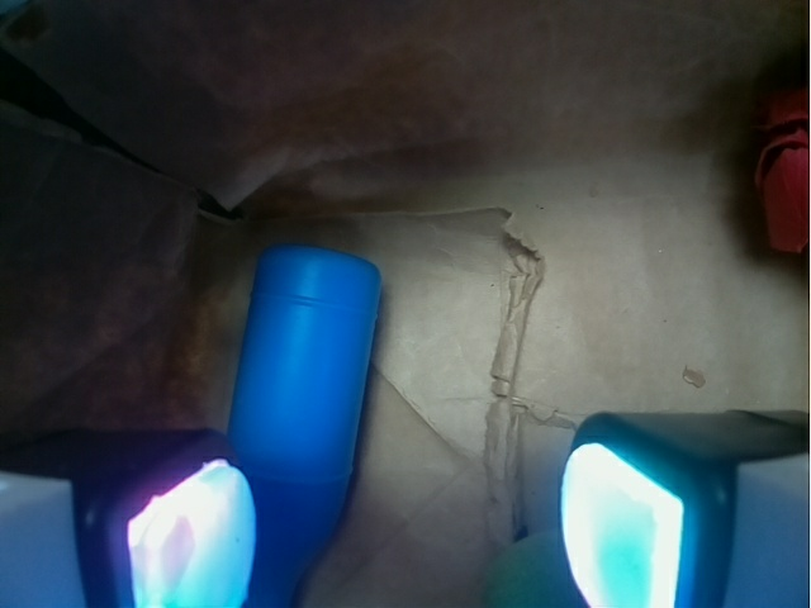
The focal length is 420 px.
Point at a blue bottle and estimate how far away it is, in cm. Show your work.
Pixel: (317, 297)
Edges: (231, 418), (355, 438)
Size in pixels = sqrt((355 - 231)^2 + (438 - 418)^2) = 126 px
True size: about 3.2 cm
Distance = focal length * true size / size in pixels = 420 * 3.2 / 126 = 10.7 cm
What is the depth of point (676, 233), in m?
0.112
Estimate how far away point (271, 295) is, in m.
0.104
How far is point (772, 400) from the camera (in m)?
0.100
